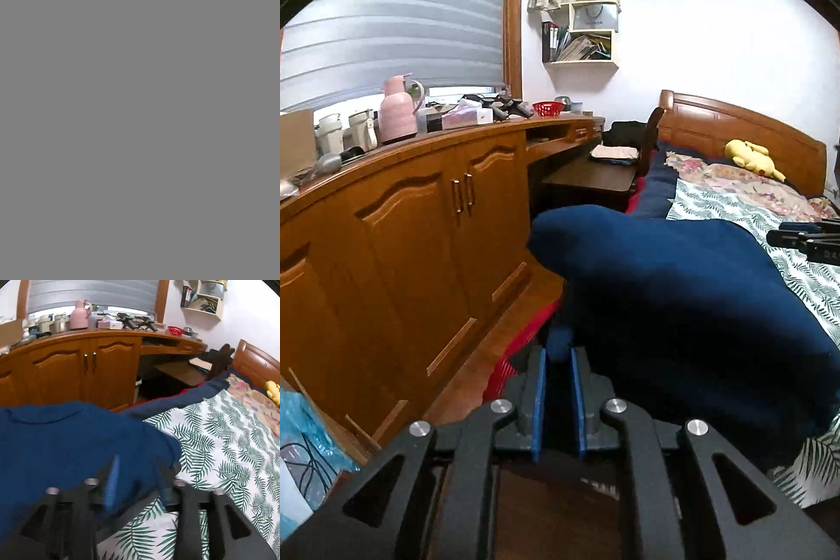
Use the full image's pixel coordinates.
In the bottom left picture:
Prompt: the garment @ (53,443) further than 8 cm from cam
Reply YES or NO.
Response: YES

Prompt: distance from camera to the surface at (178,383)?
Response: Around 102.2 cm

Prompt: How far does the camera sit from the surface at (103,331)?
Response: Around 59.9 cm

Prompt: Quick one: depth of the surface at (150,480)?
Response: Around 16.0 cm

Prompt: Length of the straight line joining the surface at (88,355) and the garment @ (53,443)?
Response: Around 63.4 cm

Prompt: Estimate the camera's range to the surface at (135,434).
Response: Around 19.4 cm

Prompt: Which is nearer to the camera, would you say: the surface at (88,355) or the surface at (238,446)?
Response: The surface at (238,446)

